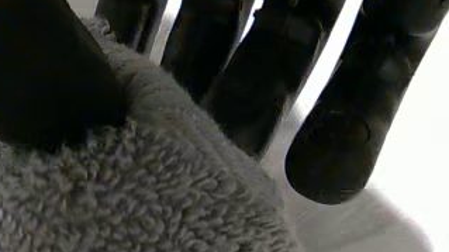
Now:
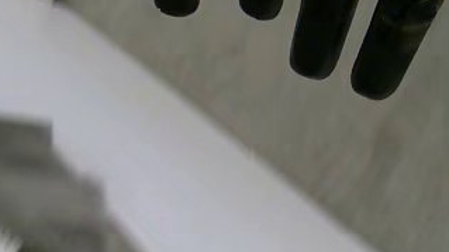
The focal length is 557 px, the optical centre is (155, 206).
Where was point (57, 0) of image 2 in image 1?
out of view
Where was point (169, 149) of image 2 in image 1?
out of view
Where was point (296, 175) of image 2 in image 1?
out of view
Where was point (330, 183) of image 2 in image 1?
out of view
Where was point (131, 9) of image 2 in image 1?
out of view
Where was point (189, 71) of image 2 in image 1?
out of view
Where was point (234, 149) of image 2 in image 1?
out of view
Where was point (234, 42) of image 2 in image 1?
out of view
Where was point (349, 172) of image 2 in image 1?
out of view
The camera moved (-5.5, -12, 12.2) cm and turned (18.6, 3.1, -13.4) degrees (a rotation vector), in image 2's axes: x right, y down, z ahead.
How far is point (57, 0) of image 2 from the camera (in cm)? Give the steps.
Same point in image 1: out of view, so can't triangulate
Depth by eye ≈ 94.3 cm
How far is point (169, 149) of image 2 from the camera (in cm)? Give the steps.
Same point in image 1: out of view, so can't triangulate
Depth by eye ≈ 59.5 cm
